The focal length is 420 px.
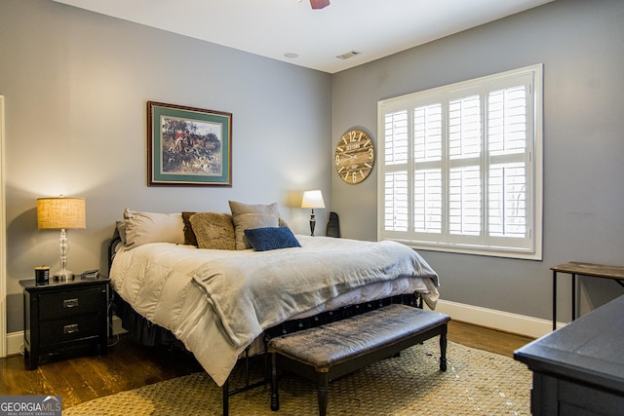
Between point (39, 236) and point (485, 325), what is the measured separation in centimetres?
398

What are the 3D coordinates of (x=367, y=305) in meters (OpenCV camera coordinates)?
(0.39, 0.70, 3.00)

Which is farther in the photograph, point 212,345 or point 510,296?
point 510,296

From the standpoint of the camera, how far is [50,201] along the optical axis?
10.4 ft

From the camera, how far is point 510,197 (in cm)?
376

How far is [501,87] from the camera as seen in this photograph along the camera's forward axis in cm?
382

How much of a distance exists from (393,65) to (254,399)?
3808mm

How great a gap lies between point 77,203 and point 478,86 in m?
3.65

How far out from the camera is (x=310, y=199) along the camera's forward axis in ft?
16.3

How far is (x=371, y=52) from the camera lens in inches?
185

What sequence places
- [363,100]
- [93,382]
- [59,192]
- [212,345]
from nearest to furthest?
[212,345] → [93,382] → [59,192] → [363,100]

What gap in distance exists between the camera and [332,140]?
555cm

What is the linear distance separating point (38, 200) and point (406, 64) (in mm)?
3768

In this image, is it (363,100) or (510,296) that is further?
(363,100)

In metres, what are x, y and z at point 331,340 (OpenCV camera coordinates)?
(0.10, 0.73, 2.31)

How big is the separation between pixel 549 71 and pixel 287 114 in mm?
2766

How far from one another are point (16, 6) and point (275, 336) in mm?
3272

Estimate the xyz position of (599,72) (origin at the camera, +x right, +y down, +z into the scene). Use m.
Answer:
(2.25, -1.06, 3.29)

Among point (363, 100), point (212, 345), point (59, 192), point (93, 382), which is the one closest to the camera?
point (212, 345)

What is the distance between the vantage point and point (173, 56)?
4137 millimetres

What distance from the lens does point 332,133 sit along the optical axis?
5.55m

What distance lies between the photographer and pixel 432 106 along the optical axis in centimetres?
437

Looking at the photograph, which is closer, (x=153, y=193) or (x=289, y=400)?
(x=289, y=400)
